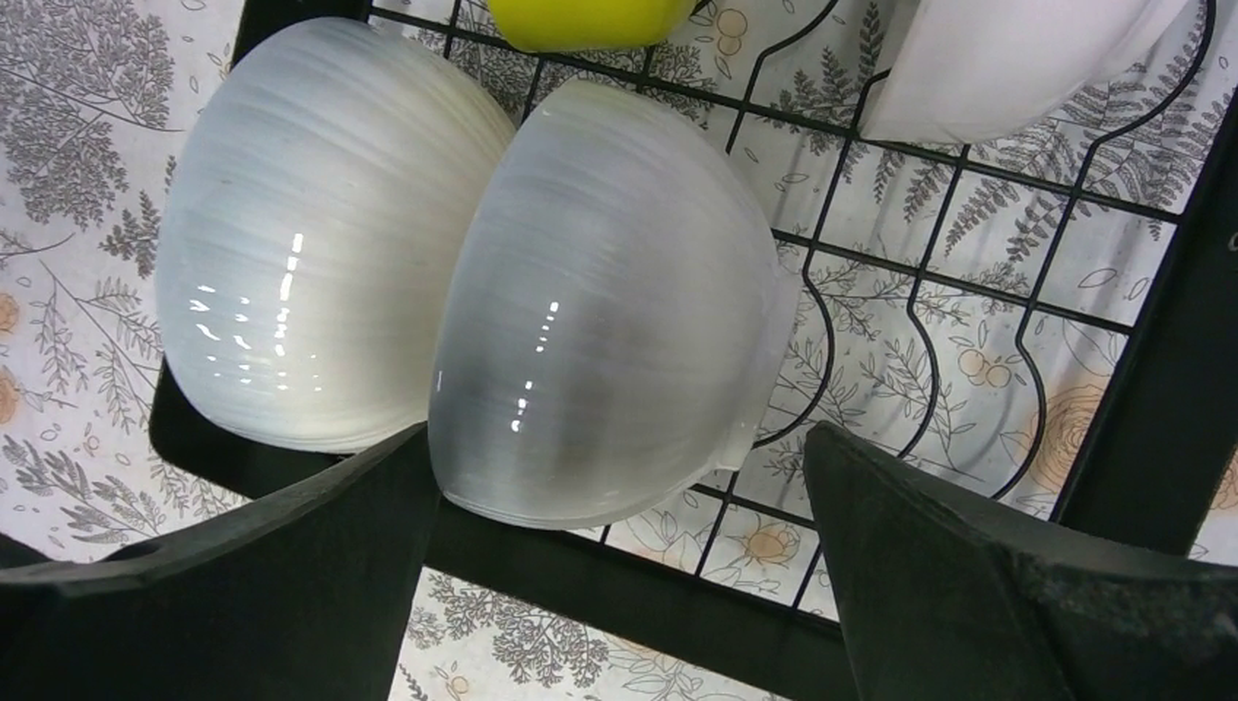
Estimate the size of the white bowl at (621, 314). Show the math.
Real size ≈ 9.5 cm
Edge pixels: (548, 528), (684, 119)
Size in pixels = √((684 − 548)² + (528 − 119)²) = 431 px
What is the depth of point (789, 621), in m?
0.214
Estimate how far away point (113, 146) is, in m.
0.270
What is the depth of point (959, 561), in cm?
8.0
